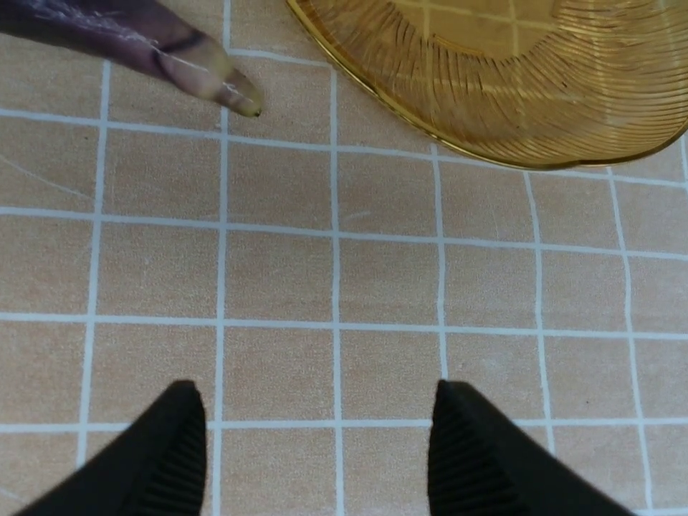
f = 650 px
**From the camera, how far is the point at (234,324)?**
About 25.1 centimetres.

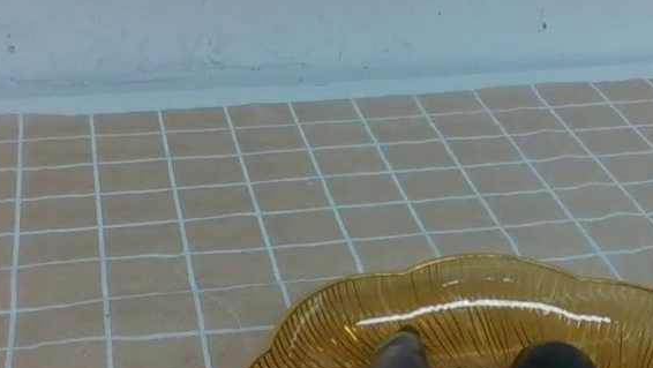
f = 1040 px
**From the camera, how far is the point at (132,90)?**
About 77.7 centimetres.

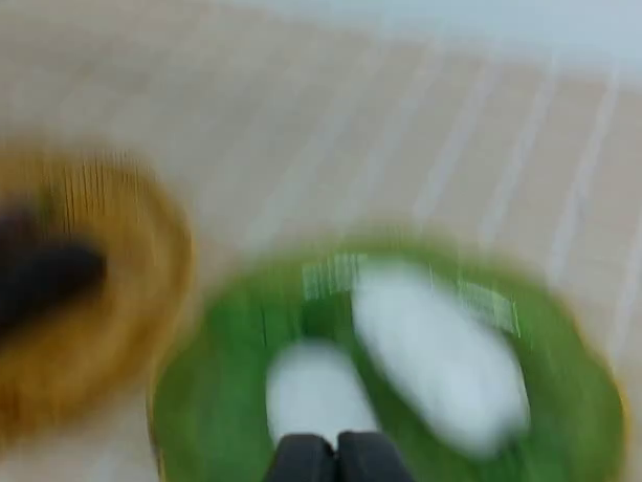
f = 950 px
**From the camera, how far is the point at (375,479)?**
About 10.1 centimetres.

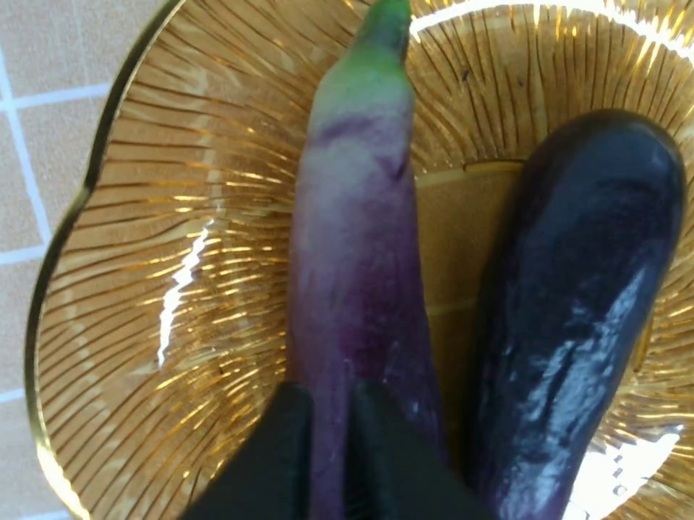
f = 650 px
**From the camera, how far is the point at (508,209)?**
About 18.4 centimetres.

